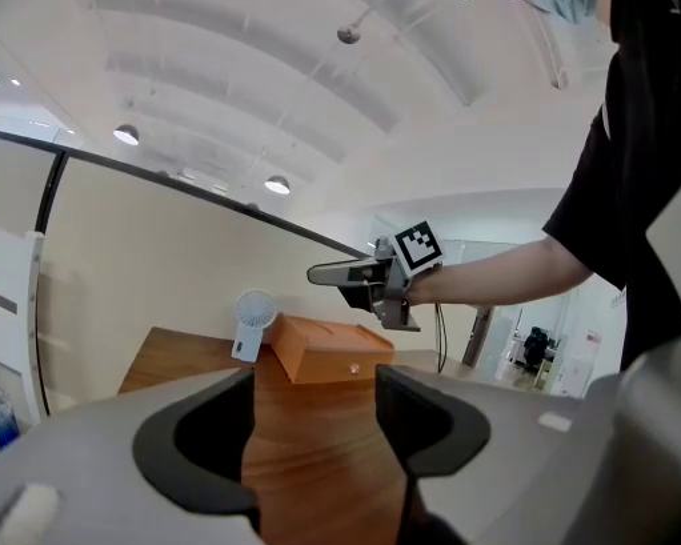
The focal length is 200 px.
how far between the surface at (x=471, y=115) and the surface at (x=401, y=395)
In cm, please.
314.3 centimeters
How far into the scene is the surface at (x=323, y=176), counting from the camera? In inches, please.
192.8 inches
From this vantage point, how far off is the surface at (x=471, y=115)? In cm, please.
189.3 centimeters
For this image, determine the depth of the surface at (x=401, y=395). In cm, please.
7.2 centimeters
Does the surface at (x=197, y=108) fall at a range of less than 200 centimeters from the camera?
No
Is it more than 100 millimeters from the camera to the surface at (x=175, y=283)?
Yes
